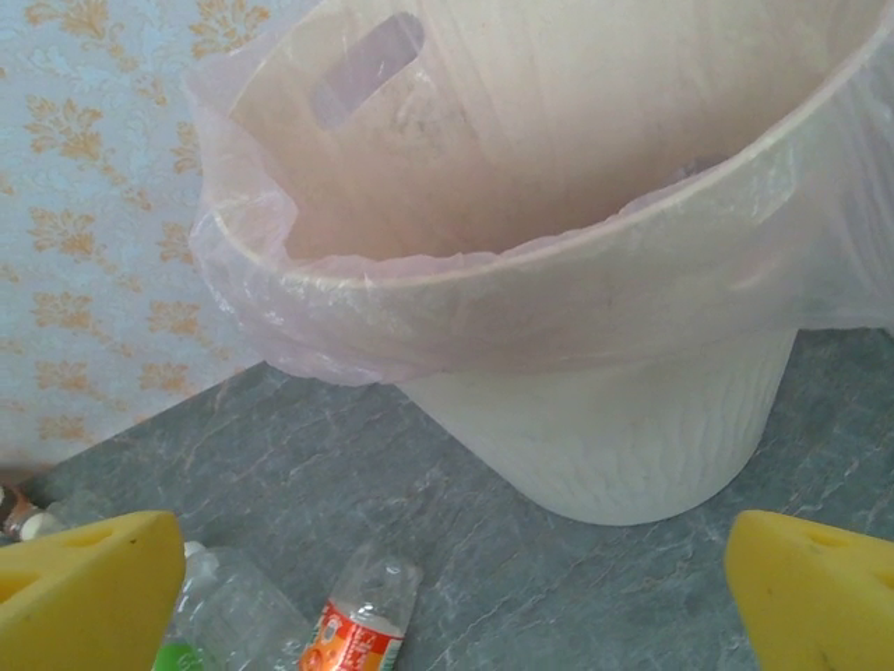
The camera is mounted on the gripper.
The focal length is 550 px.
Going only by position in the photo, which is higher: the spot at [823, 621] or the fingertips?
The fingertips
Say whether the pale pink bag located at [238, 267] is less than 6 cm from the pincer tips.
No
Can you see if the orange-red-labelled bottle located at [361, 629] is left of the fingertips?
Yes
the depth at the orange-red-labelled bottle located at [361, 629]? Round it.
34 cm
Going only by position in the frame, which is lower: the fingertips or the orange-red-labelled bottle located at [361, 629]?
The orange-red-labelled bottle located at [361, 629]
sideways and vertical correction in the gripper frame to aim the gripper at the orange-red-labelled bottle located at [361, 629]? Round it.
Left by 6 cm and down by 25 cm
